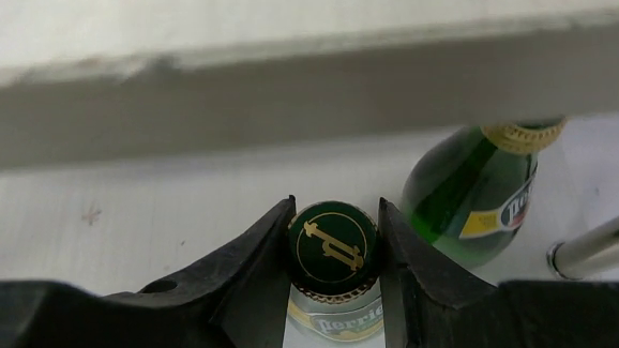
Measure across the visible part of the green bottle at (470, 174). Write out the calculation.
Real size: about 5.5 cm
Endpoints: (424, 155), (528, 199)
Size in pixels = sqrt((528 - 424)^2 + (199 - 155)^2) = 113 px
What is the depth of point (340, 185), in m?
0.321
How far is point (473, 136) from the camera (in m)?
0.169
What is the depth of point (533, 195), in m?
0.312
